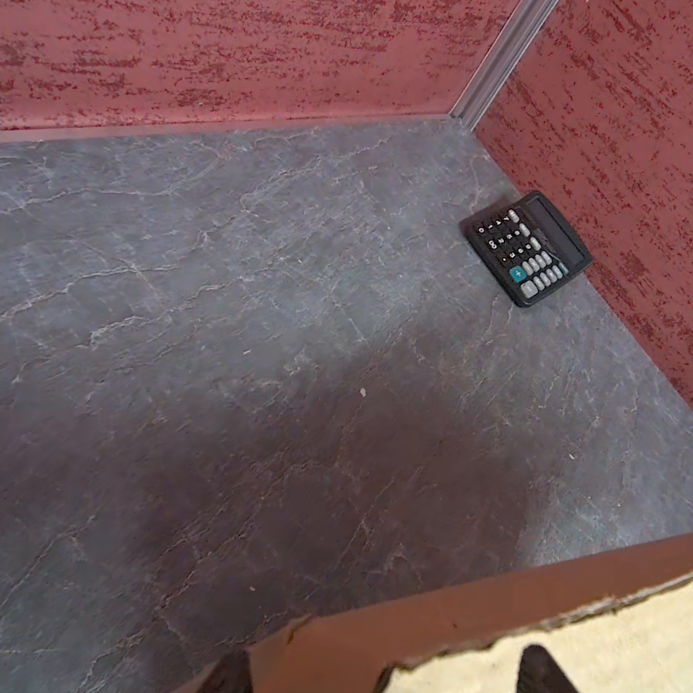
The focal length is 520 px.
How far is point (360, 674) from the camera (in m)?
0.09
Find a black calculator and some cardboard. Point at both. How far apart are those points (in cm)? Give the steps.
Black calculator: pixel (522, 235), depth: about 64.6 cm
Cardboard: pixel (671, 622), depth: about 18.4 cm
Gap across the image: about 25.4 cm
Depth gap = 64.6 - 18.4 = 46.2 cm
Straight-line distance = sqrt(gap across the image^2 + depth gap^2) = sqrt(25.4^2 + 46.2^2) = 52.7 cm
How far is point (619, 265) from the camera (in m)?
0.76
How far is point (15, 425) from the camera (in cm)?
29.7
